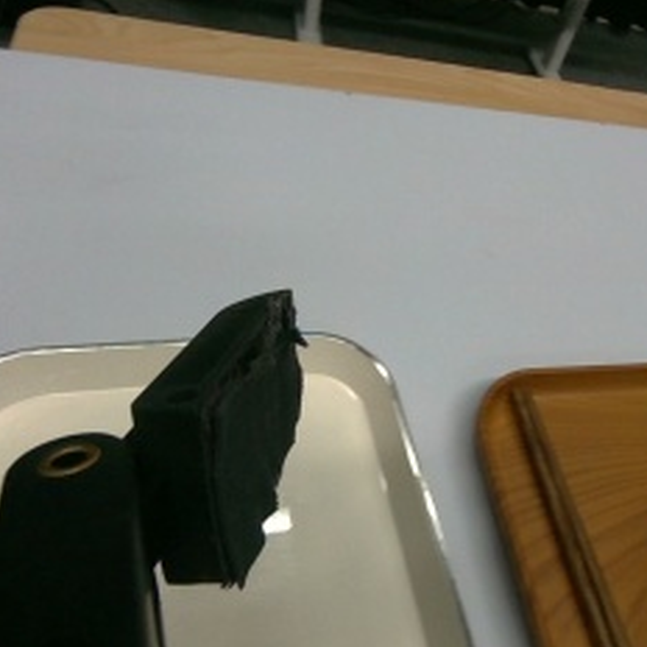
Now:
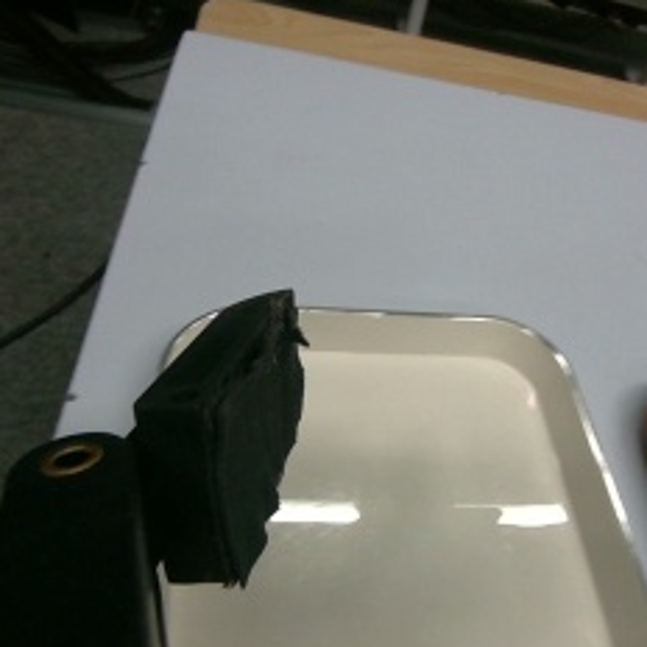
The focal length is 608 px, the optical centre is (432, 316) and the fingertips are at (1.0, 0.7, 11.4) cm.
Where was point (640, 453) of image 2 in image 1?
[471, 455]
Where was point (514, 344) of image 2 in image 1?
[336, 357]
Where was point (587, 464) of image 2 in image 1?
[405, 475]
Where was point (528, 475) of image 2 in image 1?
[353, 486]
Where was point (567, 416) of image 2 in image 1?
[389, 427]
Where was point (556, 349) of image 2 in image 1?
[376, 359]
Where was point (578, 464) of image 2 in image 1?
[399, 475]
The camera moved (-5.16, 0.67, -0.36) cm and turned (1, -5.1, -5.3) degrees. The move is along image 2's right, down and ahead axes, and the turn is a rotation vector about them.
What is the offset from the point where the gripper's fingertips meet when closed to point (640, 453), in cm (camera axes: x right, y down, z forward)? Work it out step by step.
Match in image 1: (471, 455)
Lens distortion: small
Without the rotation = (471, 455) rotated by (-1, 5.1, 5.3) degrees = (512, 473)
Disparity in x = 512 - 640 = -128 px
Pixels from centre = 512 - 432 = 80 px
Depth = (focal length * move right - pixels from centre * move ahead) / disparity = (608 * (-5.16) - 80 * (-0.36)) / (-128) = (-3137.28 - (-28.8)) / (-128) = -3108.48 / (-128) = 24.3 cm
Right of the camera = (x - centre x) * depth / focal length = (640 - 432) * 24.3 / 608 = 8.3 cm
Down from the camera = (y - centre y) * depth / focal length = (453 - 316) * 24.3 / 608 = 5.5 cm
From the fingertips = (right, down, depth) - fingertips = (8.3, 5.5, 24.3) - (1.0, 0.7, 11.4) = (7.3, 4.8, 12.9) cm
Between the fingers? no
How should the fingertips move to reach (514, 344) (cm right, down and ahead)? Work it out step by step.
Match in image 1: (336, 357)
Lens distortion: small
Without the rotation = (336, 357) rotated by (-1, 5.1, 5.3) degrees = (387, 361)
Disparity in x = 387 - 514 = -127 px
Pixels from centre = 387 - 432 = -45 px
Depth = (focal length * move right - pixels from centre * move ahead) / disparity = (608 * (-5.16) - (-45) * (-0.36)) / (-127) = (-3137.28 - 16.2) / (-127) = -3153.48 / (-127) = 24.8 cm
Right of the camera = (x - centre x) * depth / focal length = (514 - 432) * 24.8 / 608 = 3.3 cm
Down from the camera = (y - centre y) * depth / focal length = (344 - 316) * 24.8 / 608 = 1.1 cm
From the fingertips = (right, down, depth) - fingertips = (3.3, 1.1, 24.8) - (1.0, 0.7, 11.4) = (2.3, 0.4, 13.4) cm
Between the fingers? no
